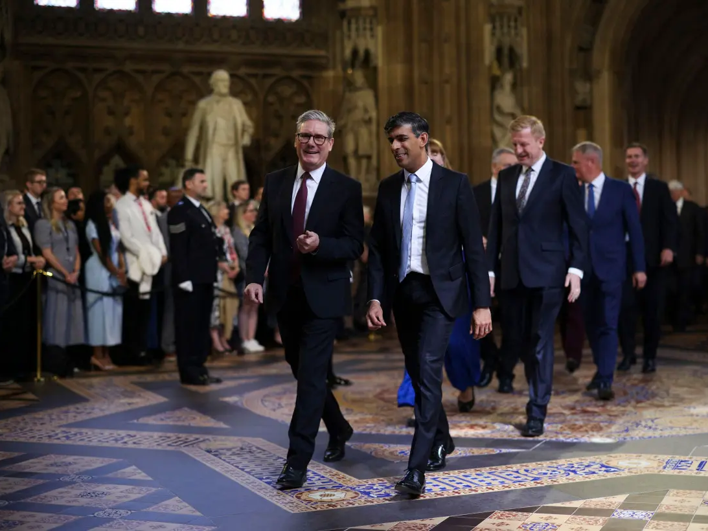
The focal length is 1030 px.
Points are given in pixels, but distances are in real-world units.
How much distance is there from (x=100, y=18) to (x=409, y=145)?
13919mm

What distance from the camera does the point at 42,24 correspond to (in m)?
17.3

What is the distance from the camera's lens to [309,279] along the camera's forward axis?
5.09m

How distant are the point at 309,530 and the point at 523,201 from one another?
294 cm

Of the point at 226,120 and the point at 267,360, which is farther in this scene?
the point at 226,120

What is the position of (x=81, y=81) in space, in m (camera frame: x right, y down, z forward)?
(-4.66, -3.15, 17.53)

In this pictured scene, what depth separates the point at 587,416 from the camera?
6.93 metres

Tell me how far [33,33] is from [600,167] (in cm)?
1208

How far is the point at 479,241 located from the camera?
5159mm

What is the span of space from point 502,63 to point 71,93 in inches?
287

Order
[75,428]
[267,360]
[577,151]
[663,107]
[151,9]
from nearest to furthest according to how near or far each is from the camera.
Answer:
[75,428]
[577,151]
[267,360]
[151,9]
[663,107]

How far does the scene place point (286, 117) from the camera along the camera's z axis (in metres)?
18.5

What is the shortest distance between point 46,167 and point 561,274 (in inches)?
513

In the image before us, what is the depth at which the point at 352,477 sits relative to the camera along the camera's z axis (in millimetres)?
5231

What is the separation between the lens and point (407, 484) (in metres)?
4.73

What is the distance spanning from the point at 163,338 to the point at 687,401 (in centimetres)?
553

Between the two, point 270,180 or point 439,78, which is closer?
point 270,180

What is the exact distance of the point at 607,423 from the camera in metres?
6.63

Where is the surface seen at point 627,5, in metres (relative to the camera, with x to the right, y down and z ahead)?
(4.47, -4.26, 16.87)

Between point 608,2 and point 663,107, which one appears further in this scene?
point 663,107

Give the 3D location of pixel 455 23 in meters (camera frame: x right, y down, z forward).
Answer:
(1.58, -3.77, 16.05)

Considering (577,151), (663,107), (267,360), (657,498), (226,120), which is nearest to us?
(657,498)

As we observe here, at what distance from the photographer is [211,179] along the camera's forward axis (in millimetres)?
14497
